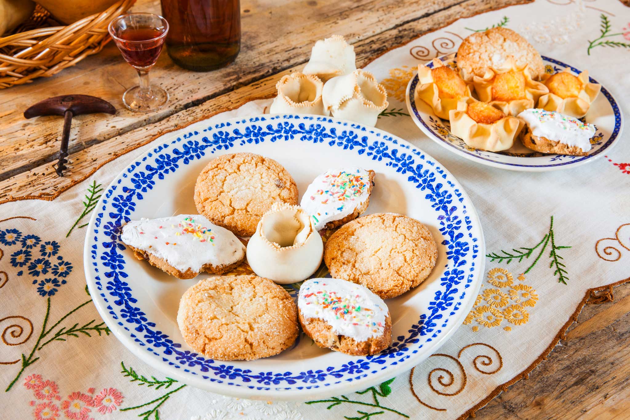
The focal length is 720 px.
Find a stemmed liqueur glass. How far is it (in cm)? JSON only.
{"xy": [140, 56], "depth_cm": 64.7}
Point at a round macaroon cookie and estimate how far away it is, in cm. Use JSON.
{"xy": [237, 317], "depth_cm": 47.3}
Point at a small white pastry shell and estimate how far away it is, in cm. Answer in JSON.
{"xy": [285, 245], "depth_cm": 52.5}
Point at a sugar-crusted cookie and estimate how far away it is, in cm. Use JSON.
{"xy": [183, 246], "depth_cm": 50.8}
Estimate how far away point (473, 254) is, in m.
0.514
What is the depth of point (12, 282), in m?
0.532
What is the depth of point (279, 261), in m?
0.499
